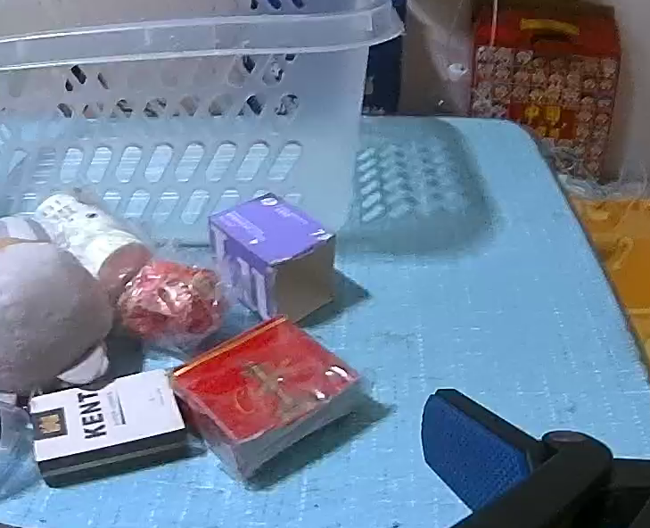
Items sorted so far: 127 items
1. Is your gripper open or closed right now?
Can't tell; only one finger is visible.
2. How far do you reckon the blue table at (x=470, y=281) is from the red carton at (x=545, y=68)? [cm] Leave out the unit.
83.1
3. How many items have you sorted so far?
127 items
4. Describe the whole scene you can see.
A light blue table holds a translucent plastic basket with slotted sides, and in front of it is a group of small items, including a purple box, a white and black box marked KENT, a red-topped package in clear wrap and a grey plush-looking object. Part of a black gripper with a blue pad shows at the lower right. Behind the table there is a red patterned box, with something orange-yellow at the right edge.
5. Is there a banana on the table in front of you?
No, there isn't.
